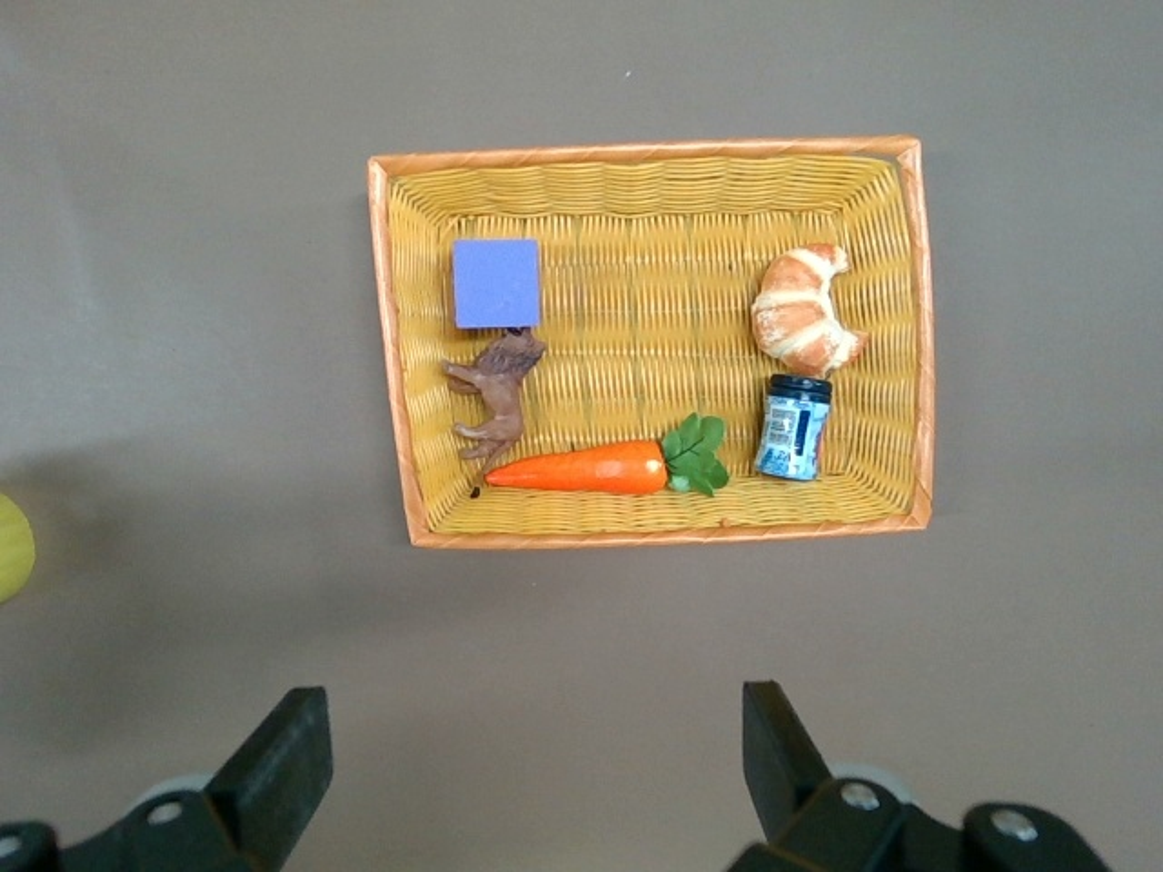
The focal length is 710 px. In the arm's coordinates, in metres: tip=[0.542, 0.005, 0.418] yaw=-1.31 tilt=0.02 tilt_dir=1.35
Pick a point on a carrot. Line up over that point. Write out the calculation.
Carrot: at (582, 473)
Where the gripper would land: (576, 461)
Offset right in the picture: about 0.005 m
Offset up in the picture: about -0.009 m
Picture right, in the arm's axes = (cos(yaw), sin(yaw)) = (cos(-1.31), sin(-1.31)) = (0.258, -0.966)
Picture up, in the arm's axes = (-sin(yaw), cos(yaw)) = (0.966, 0.258)
Move = offset right * picture right + offset up * picture up = 0.005 * (0.258, -0.966) + (-0.009) * (0.966, 0.258) = (-0.007, -0.007) m
New position = tip + move = (0.542, 0.005) + (-0.007, -0.007) = (0.535, -0.002) m
Length of the move = sqrt((-0.007)^2 + (-0.007)^2) = 0.010 m
Already lined up (within 0.02 m)? 0.010 < 0.02, so yes
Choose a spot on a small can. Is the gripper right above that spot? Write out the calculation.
Small can: at (793, 429)
Where the gripper would land: (576, 461)
Offset right in the picture: about 0.165 m
Offset up in the picture: about 0.025 m
Picture right, in the arm's axes = (cos(yaw), sin(yaw)) = (cos(-1.31), sin(-1.31)) = (0.258, -0.966)
Picture up, in the arm's axes = (-sin(yaw), cos(yaw)) = (0.966, 0.258)
Move = offset right * picture right + offset up * picture up = 0.165 * (0.258, -0.966) + 0.025 * (0.966, 0.258) = (0.067, -0.153) m
New position = tip + move = (0.542, 0.005) + (0.067, -0.153) = (0.609, -0.148) m
Length of the move = sqrt(0.067^2 + (-0.153)^2) = 0.167 m
Lined up (within 0.02 m)? 0.167 >= 0.02, so no
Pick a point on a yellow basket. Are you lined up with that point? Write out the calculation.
Yellow basket: at (391, 364)
Where the gripper would land: (576, 461)
Offset right in the picture: about -0.128 m
Offset up in the picture: about 0.079 m
Picture right, in the arm's axes = (cos(yaw), sin(yaw)) = (cos(-1.31), sin(-1.31)) = (0.258, -0.966)
Picture up, in the arm's axes = (-sin(yaw), cos(yaw)) = (0.966, 0.258)
Move = offset right * picture right + offset up * picture up = -0.128 * (0.258, -0.966) + 0.079 * (0.966, 0.258) = (0.043, 0.144) m
New position = tip + move = (0.542, 0.005) + (0.043, 0.144) = (0.585, 0.149) m
Length of the move = sqrt(0.043^2 + 0.144^2) = 0.150 m
Lined up (within 0.02 m)? 0.150 >= 0.02, so no
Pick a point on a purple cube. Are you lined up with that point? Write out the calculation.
Purple cube: at (497, 284)
Where the gripper would land: (576, 461)
Offset right in the picture: about -0.052 m
Offset up in the picture: about 0.133 m
Picture right, in the arm's axes = (cos(yaw), sin(yaw)) = (cos(-1.31), sin(-1.31)) = (0.258, -0.966)
Picture up, in the arm's axes = (-sin(yaw), cos(yaw)) = (0.966, 0.258)
Move = offset right * picture right + offset up * picture up = -0.052 * (0.258, -0.966) + 0.133 * (0.966, 0.258) = (0.115, 0.085) m
New position = tip + move = (0.542, 0.005) + (0.115, 0.085) = (0.657, 0.090) m
Length of the move = sqrt(0.115^2 + 0.085^2) = 0.143 m
Lined up (within 0.02 m)? 0.143 >= 0.02, so no
